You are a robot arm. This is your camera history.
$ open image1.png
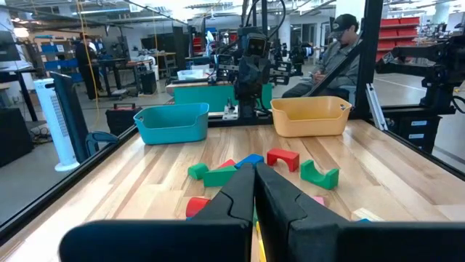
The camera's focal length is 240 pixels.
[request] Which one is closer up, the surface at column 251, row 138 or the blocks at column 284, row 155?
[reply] the blocks at column 284, row 155
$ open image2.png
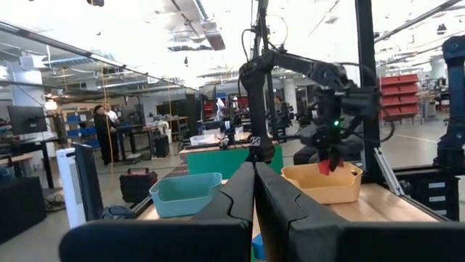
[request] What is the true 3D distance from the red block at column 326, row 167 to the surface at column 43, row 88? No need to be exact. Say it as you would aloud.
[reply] five thousand six hundred forty-six millimetres
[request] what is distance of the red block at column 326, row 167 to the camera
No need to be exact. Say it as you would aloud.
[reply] six hundred forty-five millimetres
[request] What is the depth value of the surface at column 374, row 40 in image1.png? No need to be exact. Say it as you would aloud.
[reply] six hundred eighty-five millimetres
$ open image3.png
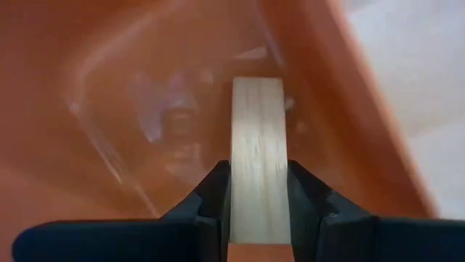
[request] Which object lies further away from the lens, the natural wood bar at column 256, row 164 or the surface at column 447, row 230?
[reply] the natural wood bar at column 256, row 164
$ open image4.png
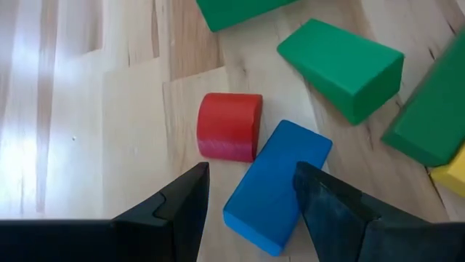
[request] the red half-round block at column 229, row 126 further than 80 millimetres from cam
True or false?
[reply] true
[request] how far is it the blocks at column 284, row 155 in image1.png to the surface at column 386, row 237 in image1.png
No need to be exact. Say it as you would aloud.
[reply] four hundred forty-six millimetres
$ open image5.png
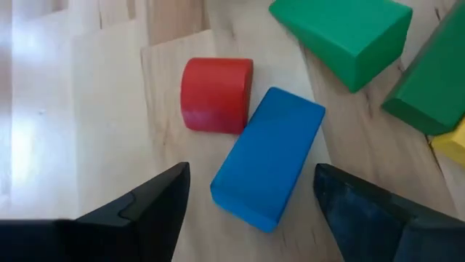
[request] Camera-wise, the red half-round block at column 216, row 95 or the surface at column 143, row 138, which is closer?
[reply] the red half-round block at column 216, row 95
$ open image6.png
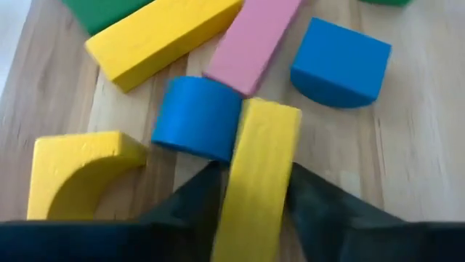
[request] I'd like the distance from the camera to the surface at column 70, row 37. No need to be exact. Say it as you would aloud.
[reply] ninety-nine millimetres
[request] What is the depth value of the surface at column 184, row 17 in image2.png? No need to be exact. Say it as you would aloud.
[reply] four thousand seventy-two millimetres
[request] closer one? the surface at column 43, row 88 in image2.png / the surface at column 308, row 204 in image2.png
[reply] the surface at column 308, row 204 in image2.png
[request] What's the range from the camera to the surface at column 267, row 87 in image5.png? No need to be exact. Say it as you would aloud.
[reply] one hundred twenty millimetres
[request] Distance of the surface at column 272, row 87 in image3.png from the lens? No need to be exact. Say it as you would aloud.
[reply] one hundred sixteen millimetres
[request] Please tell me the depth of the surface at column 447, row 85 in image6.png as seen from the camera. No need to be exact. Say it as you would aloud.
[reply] one hundred five millimetres
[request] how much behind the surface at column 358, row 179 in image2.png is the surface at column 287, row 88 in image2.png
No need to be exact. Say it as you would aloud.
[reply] three thousand three hundred ninety-two millimetres
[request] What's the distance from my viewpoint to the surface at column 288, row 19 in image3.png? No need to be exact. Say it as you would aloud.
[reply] one hundred twenty-one millimetres
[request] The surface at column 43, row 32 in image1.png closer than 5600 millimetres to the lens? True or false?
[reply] true
